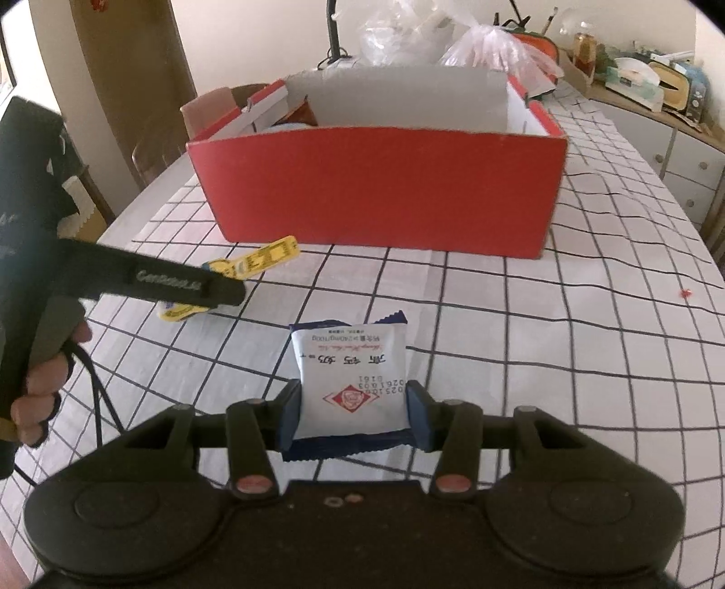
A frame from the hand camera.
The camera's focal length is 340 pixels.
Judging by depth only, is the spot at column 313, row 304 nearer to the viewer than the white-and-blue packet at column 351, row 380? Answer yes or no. no
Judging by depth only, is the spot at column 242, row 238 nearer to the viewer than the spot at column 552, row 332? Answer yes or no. no
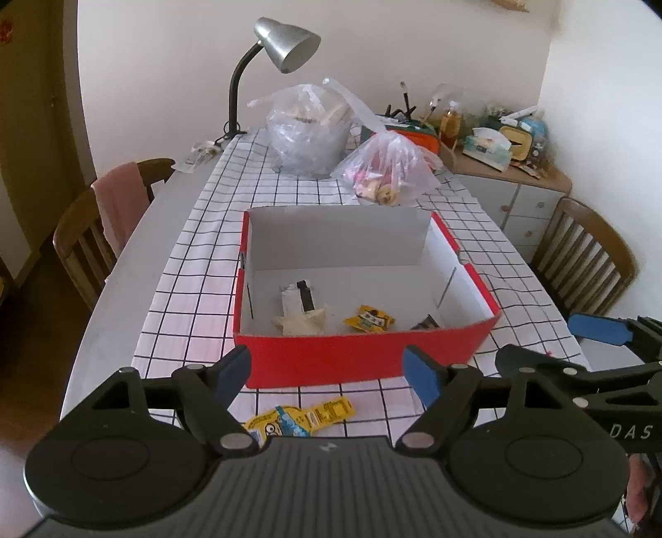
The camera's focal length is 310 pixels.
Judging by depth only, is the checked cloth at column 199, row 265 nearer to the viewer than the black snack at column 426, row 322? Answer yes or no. no
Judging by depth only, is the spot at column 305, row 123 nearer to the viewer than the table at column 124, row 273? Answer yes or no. no
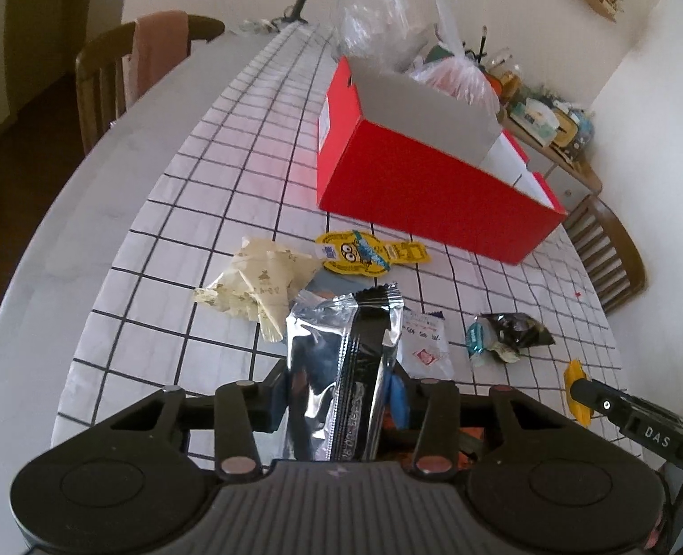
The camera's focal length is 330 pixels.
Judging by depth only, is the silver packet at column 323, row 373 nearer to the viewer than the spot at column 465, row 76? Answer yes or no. yes
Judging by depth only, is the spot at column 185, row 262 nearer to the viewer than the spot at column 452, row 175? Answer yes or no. yes
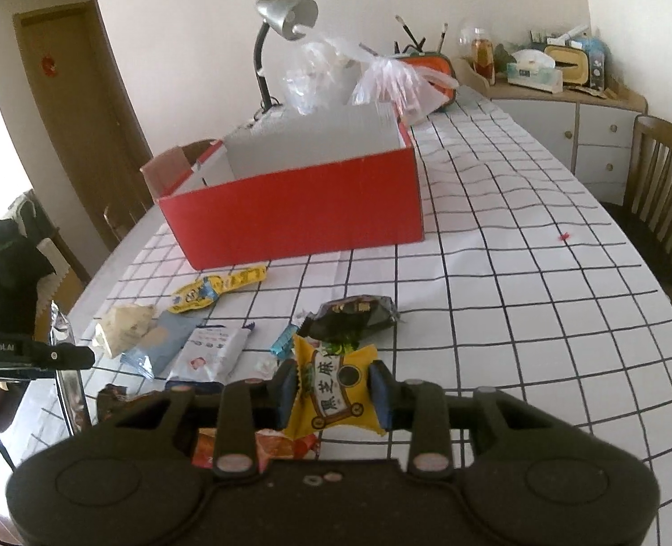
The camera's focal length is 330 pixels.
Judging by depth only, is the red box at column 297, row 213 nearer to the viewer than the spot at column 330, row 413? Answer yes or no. no
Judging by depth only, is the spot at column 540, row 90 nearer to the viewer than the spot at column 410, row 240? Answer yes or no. no
